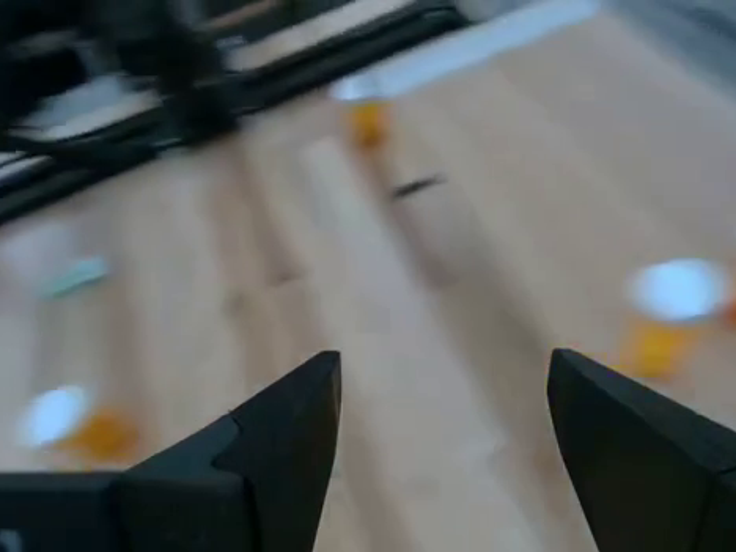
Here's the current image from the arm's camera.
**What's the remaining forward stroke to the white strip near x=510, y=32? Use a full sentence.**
To be level with the white strip near x=510, y=32, the gripper must still advance 368 millimeters.

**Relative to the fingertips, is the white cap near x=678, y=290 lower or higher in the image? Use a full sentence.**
In the image, the white cap near x=678, y=290 appears higher than the fingertips.

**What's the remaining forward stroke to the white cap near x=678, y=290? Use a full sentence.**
To be level with the white cap near x=678, y=290, the gripper must still advance 84 millimeters.

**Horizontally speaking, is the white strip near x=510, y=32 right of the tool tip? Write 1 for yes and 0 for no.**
1

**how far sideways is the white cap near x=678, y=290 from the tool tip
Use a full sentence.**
Centering the tool tip on the white cap near x=678, y=290 calls for a sideways translation of 95 millimeters right.

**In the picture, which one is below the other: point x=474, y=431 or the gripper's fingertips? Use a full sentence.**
Point x=474, y=431 appears below the gripper's fingertips in the picture.

